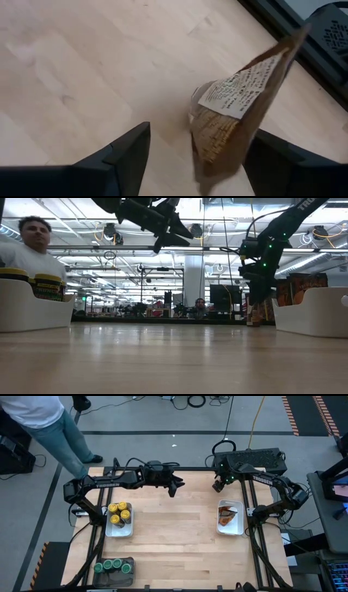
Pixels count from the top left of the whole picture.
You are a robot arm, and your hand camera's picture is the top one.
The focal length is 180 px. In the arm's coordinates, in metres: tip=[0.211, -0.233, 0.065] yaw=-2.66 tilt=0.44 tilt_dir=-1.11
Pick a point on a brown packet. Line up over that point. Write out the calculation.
Brown packet: pixel (238, 120)
Spot straight below the gripper: (191, 128)
Error right in the picture: about 0.015 m
Error up in the picture: about 0.008 m
Picture right, in the arm's axes = (cos(yaw), sin(yaw)) = (cos(-2.66), sin(-2.66)) = (-0.886, -0.463)
Picture up, in the arm's axes = (-sin(yaw), cos(yaw)) = (0.463, -0.886)
Move = error right * picture right + error up * picture up = 0.015 * (-0.886, -0.463) + 0.008 * (0.463, -0.886) = (-0.010, -0.014) m
Target = tip + move = (0.211, -0.233) + (-0.010, -0.014) = (0.201, -0.247) m
Length of the move = sqrt((-0.010)^2 + (-0.014)^2) = 0.017 m
Lined up to begin with (within 0.02 m)? 0.017 < 0.02, so yes
